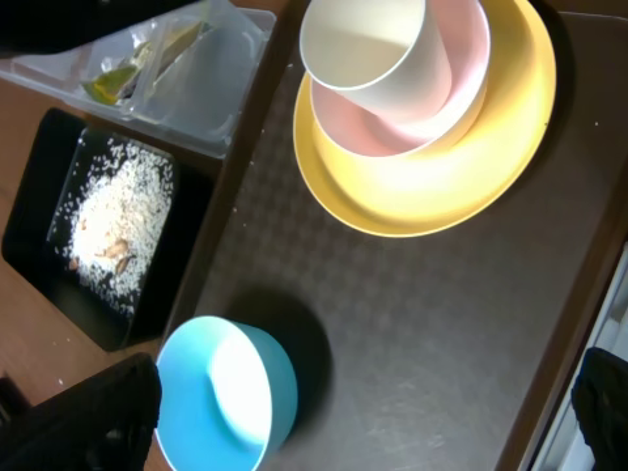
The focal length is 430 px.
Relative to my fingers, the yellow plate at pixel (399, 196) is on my right.
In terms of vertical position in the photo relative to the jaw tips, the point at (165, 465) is further down.
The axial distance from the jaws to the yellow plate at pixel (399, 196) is 209 mm.
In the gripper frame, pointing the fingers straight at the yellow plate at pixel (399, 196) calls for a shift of 26 mm to the right and 29 mm down.
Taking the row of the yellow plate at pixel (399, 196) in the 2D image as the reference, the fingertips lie below it.
